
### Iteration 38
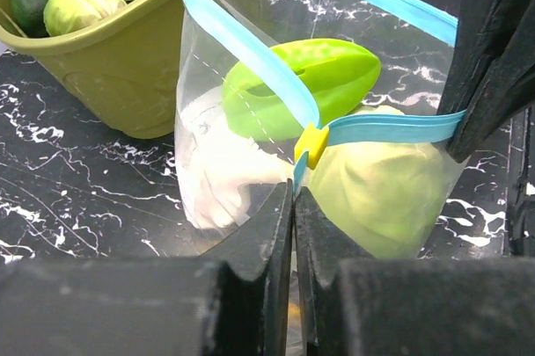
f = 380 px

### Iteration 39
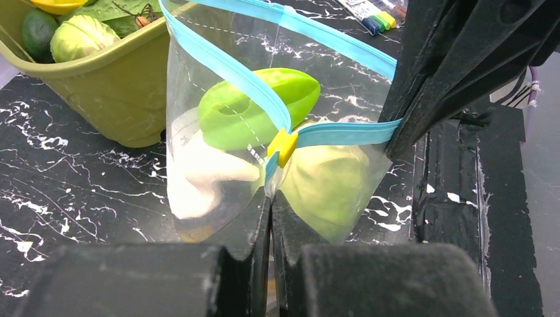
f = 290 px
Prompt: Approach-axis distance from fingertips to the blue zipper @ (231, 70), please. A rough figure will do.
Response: 47 mm

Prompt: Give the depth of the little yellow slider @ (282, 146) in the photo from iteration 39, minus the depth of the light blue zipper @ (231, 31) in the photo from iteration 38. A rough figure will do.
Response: -43 mm

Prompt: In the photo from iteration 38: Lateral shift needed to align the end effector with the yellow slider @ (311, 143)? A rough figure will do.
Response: right: 7 mm

